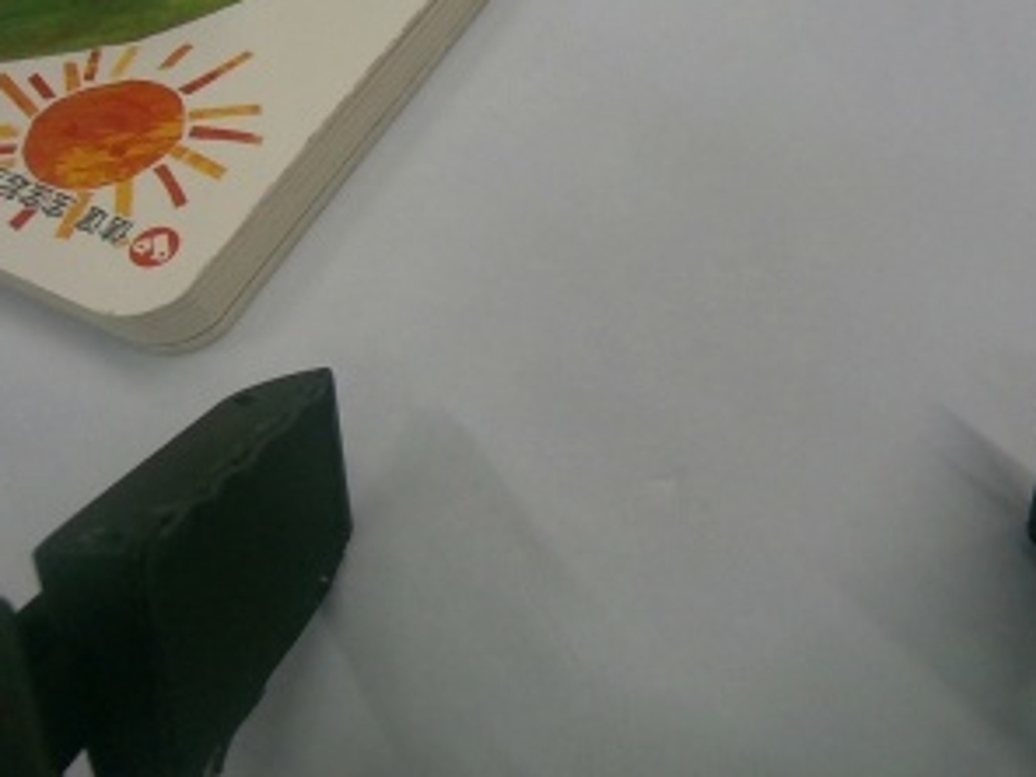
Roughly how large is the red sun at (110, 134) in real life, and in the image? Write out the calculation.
Real size ~ 2.2 cm
Edges: (29, 134), (180, 134)
Size in the image = 180 - 29 = 151 px
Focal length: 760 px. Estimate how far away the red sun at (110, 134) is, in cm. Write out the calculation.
Depth = focal length * real size / size in the image = 760 * 2.2 / 151 = 11.1 cm
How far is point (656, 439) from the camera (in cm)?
10.1
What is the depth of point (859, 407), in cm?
10.4
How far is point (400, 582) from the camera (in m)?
0.09
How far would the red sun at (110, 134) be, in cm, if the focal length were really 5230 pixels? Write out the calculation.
Depth = focal length * real size / size in the image = 5230 * 2.2 / 151 = 76.2 cm
